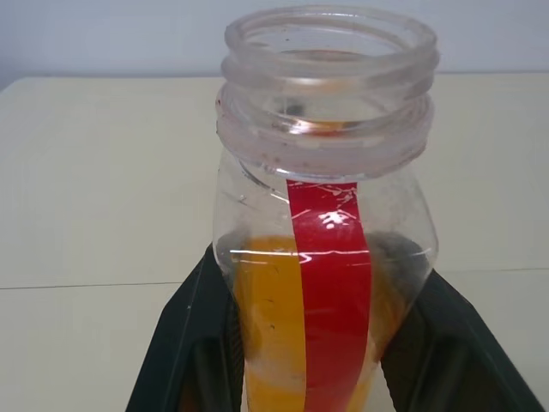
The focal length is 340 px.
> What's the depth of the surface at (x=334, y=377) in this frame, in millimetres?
68 millimetres.
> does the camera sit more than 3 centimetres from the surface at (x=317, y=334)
Yes.
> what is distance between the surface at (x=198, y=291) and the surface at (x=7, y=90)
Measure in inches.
25.0 inches.
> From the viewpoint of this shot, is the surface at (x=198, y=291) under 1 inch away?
No.
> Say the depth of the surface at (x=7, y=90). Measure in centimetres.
51.9 centimetres.
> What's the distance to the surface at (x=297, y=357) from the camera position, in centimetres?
6.5 centimetres.
